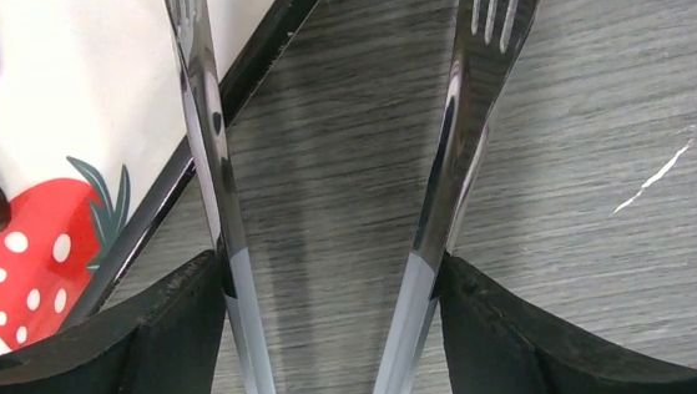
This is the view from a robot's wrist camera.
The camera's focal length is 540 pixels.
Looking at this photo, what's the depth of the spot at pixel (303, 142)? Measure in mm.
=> ~142 millimetres.
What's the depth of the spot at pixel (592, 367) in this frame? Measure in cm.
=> ~7.1 centimetres.
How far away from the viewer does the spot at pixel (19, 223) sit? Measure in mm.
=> ~155 millimetres.
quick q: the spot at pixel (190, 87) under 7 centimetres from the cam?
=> No.
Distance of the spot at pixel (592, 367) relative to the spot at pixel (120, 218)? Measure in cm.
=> ~12.5 centimetres.
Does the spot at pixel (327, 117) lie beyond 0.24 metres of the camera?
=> No.
